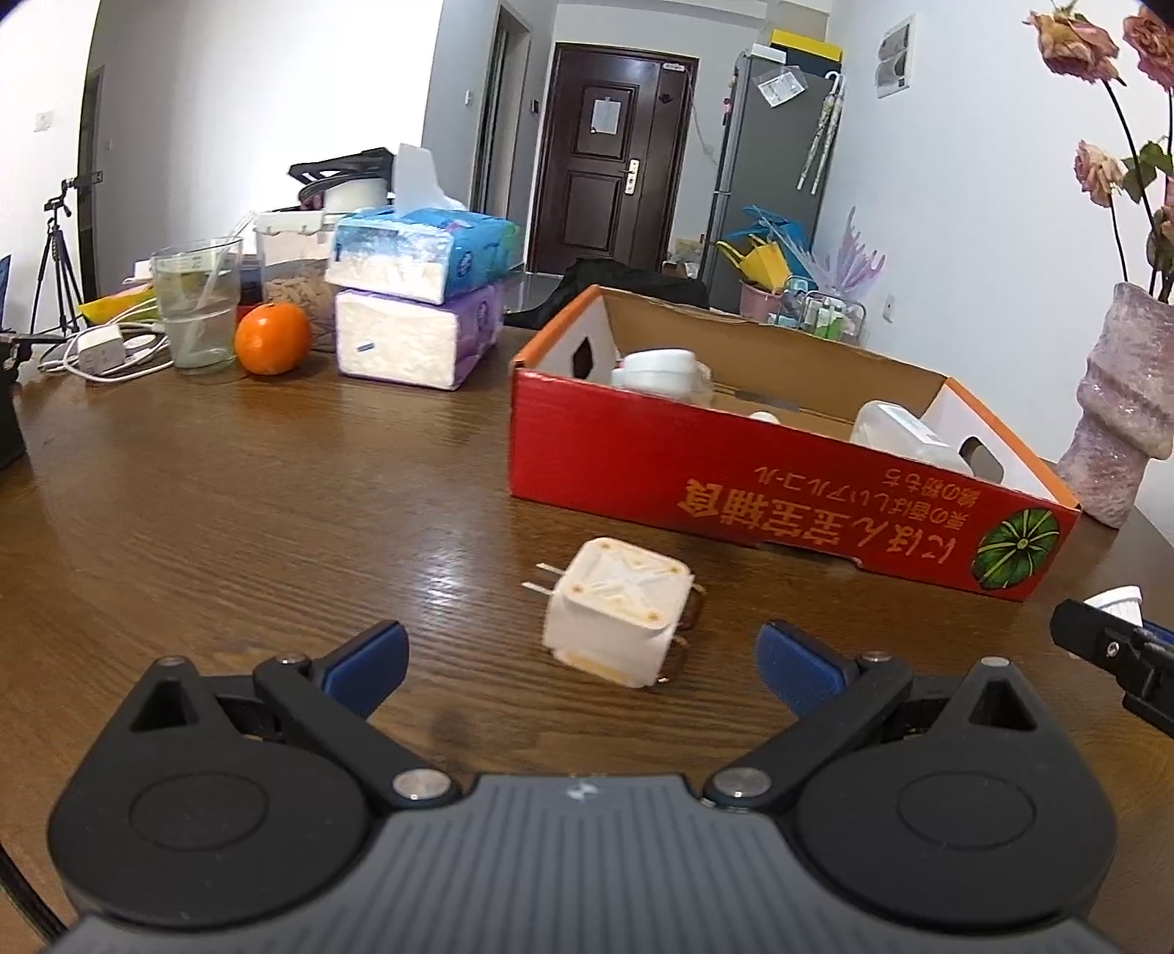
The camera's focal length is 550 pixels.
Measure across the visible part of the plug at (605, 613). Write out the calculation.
Real size ≈ 5.0 cm
Endpoints: (585, 671), (630, 545)
Size in pixels = sqrt((630 - 585)^2 + (671 - 545)^2) = 134 px
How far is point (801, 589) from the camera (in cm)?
24.9
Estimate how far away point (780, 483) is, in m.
0.247
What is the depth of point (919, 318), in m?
1.351
